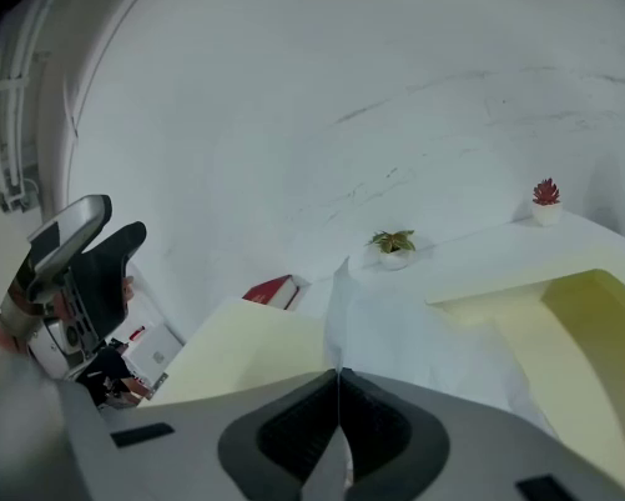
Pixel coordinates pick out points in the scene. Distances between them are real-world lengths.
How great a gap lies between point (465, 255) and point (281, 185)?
0.400m

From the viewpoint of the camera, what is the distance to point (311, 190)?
40.1cm

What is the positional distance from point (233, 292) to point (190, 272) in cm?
20.6

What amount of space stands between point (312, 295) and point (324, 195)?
224 millimetres

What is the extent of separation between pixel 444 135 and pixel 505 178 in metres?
0.152

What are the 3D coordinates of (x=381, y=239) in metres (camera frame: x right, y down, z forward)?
(0.122, -0.022, 0.324)

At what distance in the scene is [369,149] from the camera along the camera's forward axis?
33.2 centimetres

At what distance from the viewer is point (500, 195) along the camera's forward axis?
26.3 centimetres

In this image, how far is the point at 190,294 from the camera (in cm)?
71.0

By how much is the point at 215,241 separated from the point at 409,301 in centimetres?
54.0

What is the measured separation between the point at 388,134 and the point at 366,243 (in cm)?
22.4

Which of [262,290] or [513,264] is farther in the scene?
[262,290]

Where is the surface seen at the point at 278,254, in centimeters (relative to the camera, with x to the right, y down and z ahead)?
(-8.7, 0.9, 49.1)

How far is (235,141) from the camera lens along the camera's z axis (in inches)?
16.26

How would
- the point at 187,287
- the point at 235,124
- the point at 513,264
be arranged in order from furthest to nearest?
the point at 187,287
the point at 235,124
the point at 513,264

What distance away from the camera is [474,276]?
0.213 meters

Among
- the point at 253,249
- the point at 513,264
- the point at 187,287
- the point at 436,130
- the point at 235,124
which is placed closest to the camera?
the point at 513,264

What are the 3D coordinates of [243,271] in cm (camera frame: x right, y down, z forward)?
(-20.6, 6.0, 55.6)

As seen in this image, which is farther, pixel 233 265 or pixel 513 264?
pixel 233 265

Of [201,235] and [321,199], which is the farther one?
[201,235]

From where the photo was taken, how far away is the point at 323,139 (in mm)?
354

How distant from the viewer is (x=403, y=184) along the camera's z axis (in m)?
0.333

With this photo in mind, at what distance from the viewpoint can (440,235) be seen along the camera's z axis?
33.8 centimetres
